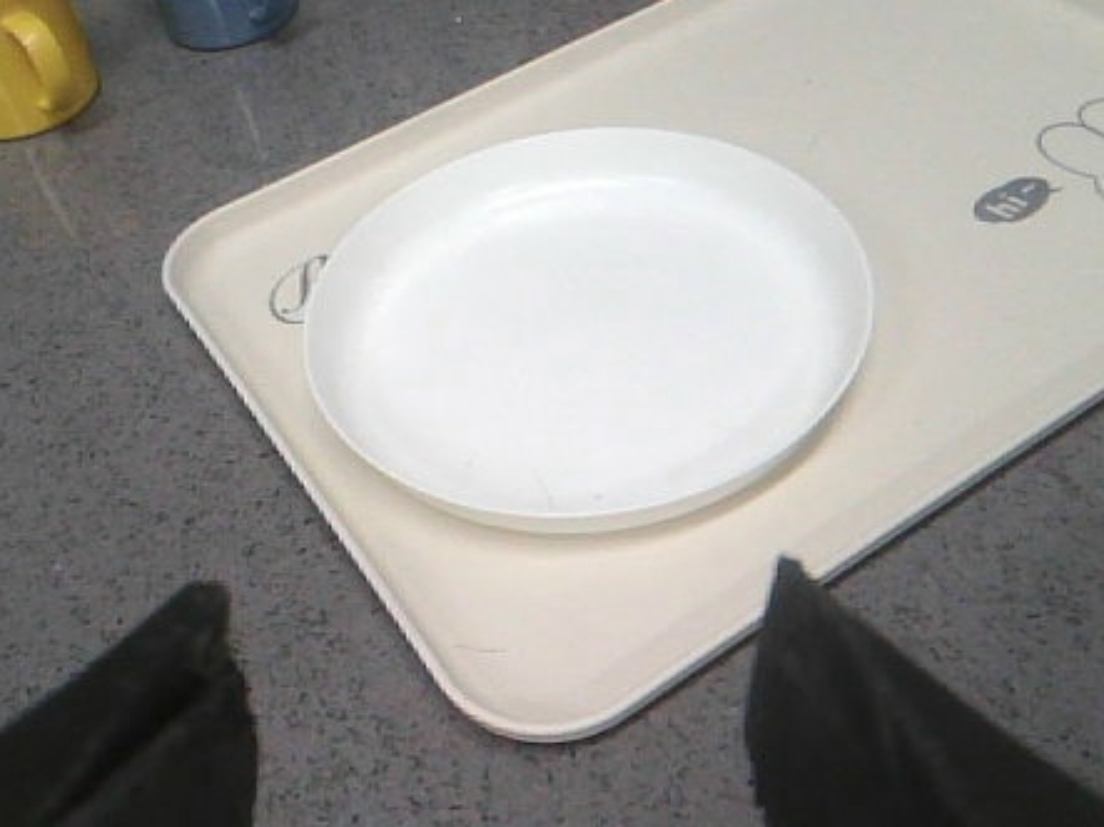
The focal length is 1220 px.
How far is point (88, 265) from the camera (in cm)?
47.9
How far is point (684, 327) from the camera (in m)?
0.403
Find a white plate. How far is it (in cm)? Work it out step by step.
Pixel: (586, 327)
Opposite edges: (305, 357), (873, 305)
Size in pixels = √((873 − 305)² + (357 − 305)²) = 570 px
Real size ≈ 17.9 cm
Distance = focal length × real size / size in pixels = 1220 × 17.9 / 570 = 38.3 cm
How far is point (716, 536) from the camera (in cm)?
34.7
